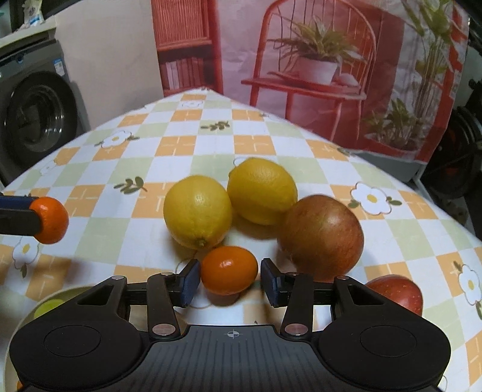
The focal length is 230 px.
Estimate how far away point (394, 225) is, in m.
0.20
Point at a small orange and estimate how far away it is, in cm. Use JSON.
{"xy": [228, 268], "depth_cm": 13.4}
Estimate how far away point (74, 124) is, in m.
0.92
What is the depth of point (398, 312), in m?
0.05
